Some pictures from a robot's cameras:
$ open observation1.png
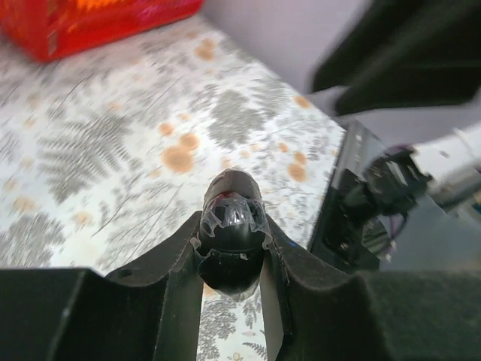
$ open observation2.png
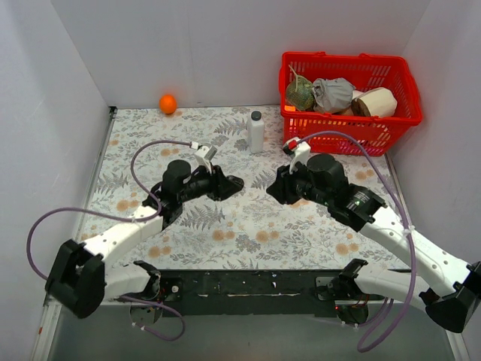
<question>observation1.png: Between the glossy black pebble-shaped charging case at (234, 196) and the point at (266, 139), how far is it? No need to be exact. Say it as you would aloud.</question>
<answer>four hundred thirty-eight millimetres</answer>
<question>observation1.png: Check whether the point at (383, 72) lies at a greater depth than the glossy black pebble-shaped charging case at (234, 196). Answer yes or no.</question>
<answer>yes</answer>
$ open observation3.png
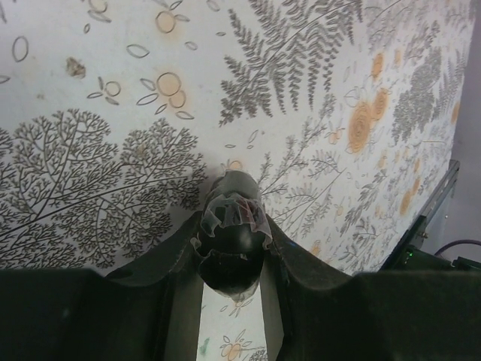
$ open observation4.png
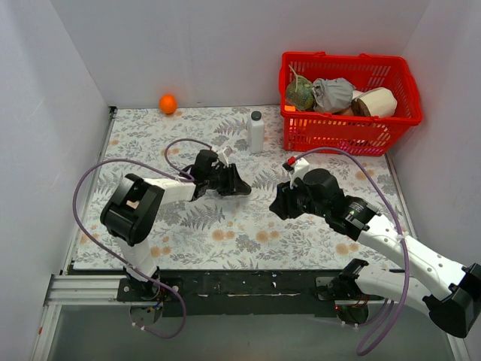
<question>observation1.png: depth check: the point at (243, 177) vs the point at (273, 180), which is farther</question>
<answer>the point at (273, 180)</answer>
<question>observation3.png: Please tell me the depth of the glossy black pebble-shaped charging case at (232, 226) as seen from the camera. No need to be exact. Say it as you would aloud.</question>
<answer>ninety-six millimetres</answer>
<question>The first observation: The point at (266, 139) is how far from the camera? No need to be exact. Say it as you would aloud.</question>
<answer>five hundred forty-one millimetres</answer>
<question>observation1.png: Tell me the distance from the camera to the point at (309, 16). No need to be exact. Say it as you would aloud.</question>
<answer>six hundred twelve millimetres</answer>
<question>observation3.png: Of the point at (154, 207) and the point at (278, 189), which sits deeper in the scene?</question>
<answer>the point at (278, 189)</answer>
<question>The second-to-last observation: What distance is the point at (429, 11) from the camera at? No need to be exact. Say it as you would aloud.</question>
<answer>three hundred twelve millimetres</answer>
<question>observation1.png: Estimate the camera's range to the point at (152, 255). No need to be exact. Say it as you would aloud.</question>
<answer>ninety millimetres</answer>
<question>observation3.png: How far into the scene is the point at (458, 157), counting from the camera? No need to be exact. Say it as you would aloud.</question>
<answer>six hundred one millimetres</answer>
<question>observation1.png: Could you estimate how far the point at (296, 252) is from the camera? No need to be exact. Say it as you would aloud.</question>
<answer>ninety-four millimetres</answer>
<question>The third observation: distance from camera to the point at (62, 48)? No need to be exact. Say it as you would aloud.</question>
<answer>ninety-seven millimetres</answer>
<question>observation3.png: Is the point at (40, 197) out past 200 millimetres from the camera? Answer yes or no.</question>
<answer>no</answer>
